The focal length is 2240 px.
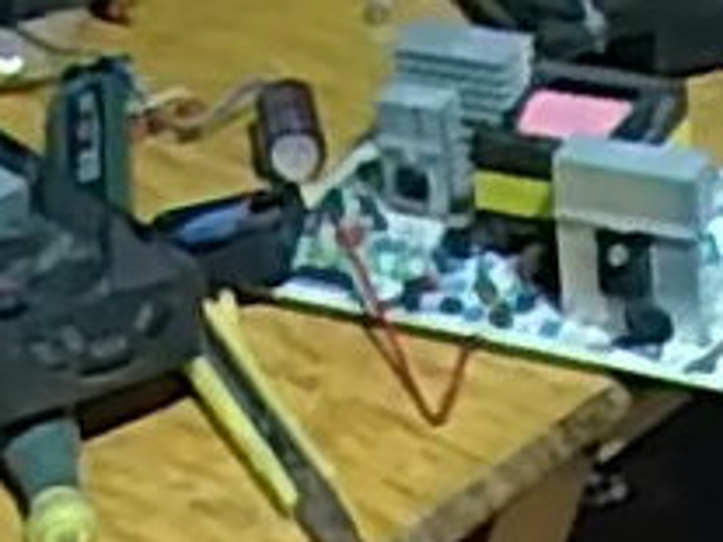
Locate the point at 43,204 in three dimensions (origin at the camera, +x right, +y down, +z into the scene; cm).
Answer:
(-9.5, -2.0, 67.4)

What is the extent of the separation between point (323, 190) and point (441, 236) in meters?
0.046

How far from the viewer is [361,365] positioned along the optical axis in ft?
2.151

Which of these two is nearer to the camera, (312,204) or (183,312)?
(183,312)

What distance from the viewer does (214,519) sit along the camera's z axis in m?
0.600

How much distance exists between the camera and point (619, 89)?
66.6 cm

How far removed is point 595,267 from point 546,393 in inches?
1.53

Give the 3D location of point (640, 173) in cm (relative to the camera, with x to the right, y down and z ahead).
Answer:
(7.8, -2.7, 62.5)

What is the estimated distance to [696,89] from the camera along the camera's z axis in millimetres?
740

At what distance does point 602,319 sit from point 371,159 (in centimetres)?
10.4

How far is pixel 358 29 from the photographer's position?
0.824 metres

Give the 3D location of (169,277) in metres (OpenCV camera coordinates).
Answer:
(-0.054, 0.002, 0.627)

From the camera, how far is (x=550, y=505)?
764mm

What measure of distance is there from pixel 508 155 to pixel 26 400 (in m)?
0.160

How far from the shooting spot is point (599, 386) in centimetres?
62.7

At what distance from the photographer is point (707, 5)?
2.627ft

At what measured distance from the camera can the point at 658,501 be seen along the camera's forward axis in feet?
4.515

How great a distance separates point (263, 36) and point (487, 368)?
9.35 inches
